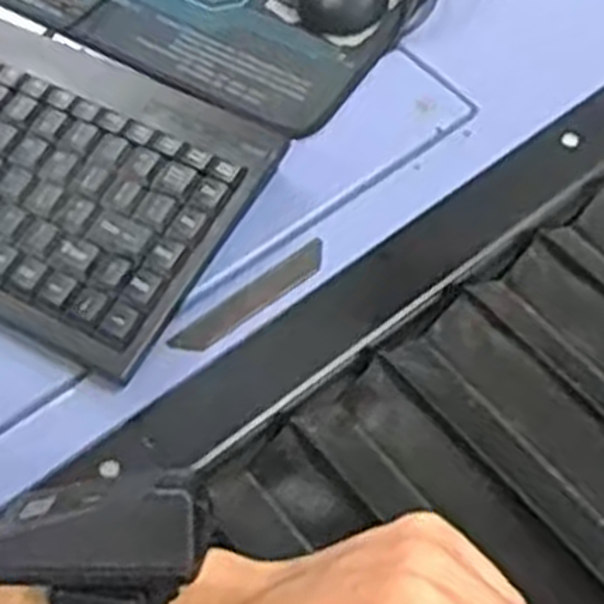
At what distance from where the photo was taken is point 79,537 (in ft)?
1.14

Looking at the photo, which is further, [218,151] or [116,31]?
[116,31]

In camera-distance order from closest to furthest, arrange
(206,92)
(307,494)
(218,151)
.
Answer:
(307,494) → (218,151) → (206,92)

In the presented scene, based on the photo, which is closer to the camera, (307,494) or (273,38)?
(307,494)

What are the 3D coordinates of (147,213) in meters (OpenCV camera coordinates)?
(-0.072, -0.042, 0.495)

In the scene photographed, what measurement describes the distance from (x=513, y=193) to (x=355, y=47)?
0.408ft

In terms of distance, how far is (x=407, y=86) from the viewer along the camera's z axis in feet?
1.85

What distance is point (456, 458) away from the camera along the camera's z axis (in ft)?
1.56

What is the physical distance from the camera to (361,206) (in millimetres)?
523

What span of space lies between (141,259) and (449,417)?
0.15 meters

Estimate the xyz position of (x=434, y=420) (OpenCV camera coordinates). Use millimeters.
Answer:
(58, 51, 481)

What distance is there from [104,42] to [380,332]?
23.9cm

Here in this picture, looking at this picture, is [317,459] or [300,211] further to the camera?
[300,211]

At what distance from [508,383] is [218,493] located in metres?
0.14

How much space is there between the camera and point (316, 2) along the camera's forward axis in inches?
22.90

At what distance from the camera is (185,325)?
19.13 inches

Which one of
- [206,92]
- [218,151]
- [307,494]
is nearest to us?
[307,494]

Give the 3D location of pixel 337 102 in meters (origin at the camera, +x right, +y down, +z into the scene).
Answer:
(0.019, -0.106, 0.559)

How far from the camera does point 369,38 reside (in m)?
0.58

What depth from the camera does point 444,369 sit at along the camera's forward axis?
0.49m

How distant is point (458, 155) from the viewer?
1.772 feet

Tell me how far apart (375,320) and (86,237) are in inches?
5.44

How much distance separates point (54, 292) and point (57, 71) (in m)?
0.13
